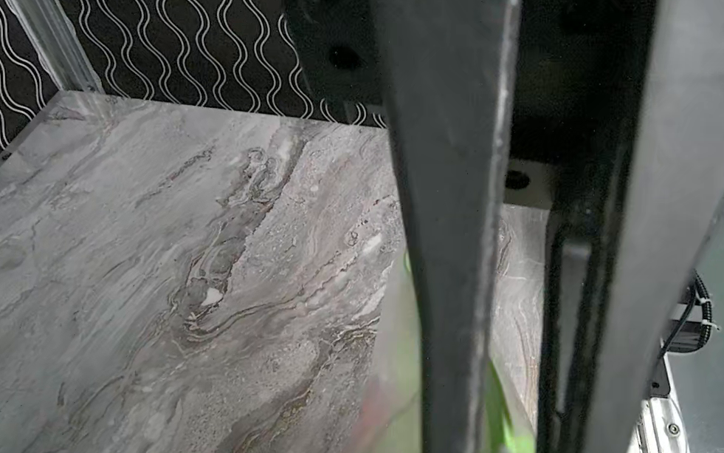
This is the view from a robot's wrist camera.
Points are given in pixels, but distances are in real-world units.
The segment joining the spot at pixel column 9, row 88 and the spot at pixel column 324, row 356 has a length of 56 centimetres.
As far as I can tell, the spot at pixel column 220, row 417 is 48 centimetres from the camera.
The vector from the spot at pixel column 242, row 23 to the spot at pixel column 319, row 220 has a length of 28 centimetres.
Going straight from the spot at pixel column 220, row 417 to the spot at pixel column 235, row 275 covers 16 centimetres.
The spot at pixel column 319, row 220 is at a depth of 64 centimetres.
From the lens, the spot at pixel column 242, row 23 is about 73 centimetres away.
